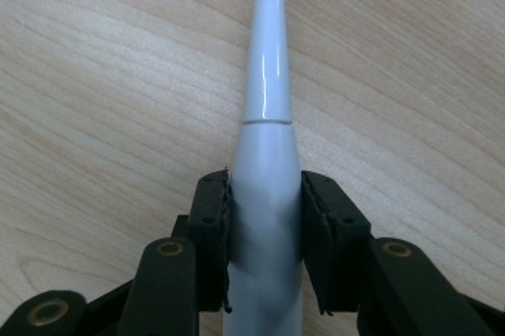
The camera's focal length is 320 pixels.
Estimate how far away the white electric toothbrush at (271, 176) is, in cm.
9.3
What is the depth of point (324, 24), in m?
0.12
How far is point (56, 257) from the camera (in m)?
0.12
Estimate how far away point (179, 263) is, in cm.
6.6
